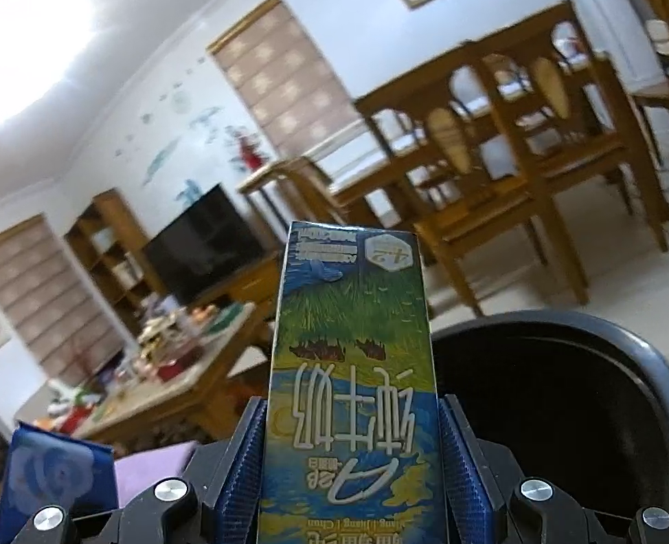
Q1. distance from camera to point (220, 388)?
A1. 1.94 metres

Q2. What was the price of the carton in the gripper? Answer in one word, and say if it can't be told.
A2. Unknown

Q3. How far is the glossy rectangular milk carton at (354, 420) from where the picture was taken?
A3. 0.11 metres

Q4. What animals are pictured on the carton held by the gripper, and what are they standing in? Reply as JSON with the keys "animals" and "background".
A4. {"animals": "cows", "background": "green grass"}

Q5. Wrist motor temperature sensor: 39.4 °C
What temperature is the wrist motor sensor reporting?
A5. The wrist motor sensor reports 39.4 °C.

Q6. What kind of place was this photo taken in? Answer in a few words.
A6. A home living and dining area

